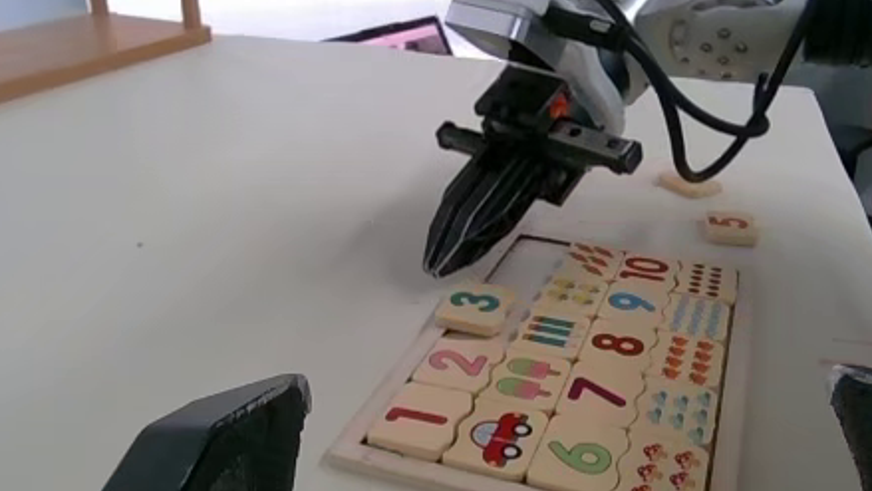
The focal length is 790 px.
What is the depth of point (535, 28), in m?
0.33
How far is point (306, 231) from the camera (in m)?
0.41
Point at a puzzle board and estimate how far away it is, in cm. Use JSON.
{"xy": [592, 416], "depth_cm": 27.9}
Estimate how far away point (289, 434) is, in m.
0.09
